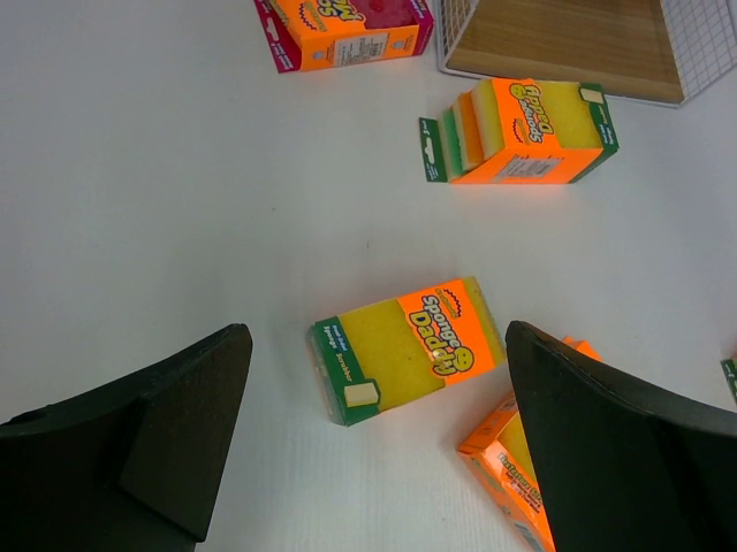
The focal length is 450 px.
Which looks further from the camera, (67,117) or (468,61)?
(468,61)

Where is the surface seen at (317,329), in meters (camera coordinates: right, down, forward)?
(-0.038, 0.035, 0.296)

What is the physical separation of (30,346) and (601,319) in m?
0.471

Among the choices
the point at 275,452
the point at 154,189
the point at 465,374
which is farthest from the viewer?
the point at 154,189

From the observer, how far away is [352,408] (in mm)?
287

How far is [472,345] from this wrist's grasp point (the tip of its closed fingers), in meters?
0.181

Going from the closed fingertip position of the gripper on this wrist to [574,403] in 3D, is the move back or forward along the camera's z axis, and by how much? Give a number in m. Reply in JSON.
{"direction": "back", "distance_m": 0.053}

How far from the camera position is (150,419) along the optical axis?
87 mm

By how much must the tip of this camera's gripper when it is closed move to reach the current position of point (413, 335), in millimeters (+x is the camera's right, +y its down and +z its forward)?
(26, 21, 161)

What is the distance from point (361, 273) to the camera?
1.258 feet

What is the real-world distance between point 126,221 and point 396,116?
257 millimetres

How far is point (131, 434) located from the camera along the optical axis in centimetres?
8.1

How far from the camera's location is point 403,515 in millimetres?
338

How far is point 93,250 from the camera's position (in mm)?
342

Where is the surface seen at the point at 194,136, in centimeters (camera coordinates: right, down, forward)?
(-15.5, -12.1, 38.4)

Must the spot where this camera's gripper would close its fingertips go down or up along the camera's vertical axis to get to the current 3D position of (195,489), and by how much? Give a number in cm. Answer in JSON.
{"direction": "down", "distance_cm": 3.2}

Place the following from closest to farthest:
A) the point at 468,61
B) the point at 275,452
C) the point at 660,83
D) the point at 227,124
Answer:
1. the point at 275,452
2. the point at 227,124
3. the point at 468,61
4. the point at 660,83

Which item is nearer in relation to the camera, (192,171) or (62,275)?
(62,275)

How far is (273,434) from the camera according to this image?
334 mm

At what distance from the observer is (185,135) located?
15.06 inches

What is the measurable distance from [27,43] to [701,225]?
670 mm

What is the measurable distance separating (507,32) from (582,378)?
48.7 centimetres

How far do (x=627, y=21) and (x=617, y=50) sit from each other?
50mm

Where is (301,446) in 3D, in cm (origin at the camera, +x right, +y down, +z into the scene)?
(-5.5, 12.8, 33.6)

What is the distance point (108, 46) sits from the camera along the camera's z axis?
38.9cm

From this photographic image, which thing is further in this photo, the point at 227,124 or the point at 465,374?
the point at 227,124

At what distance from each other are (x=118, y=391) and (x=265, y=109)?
363mm
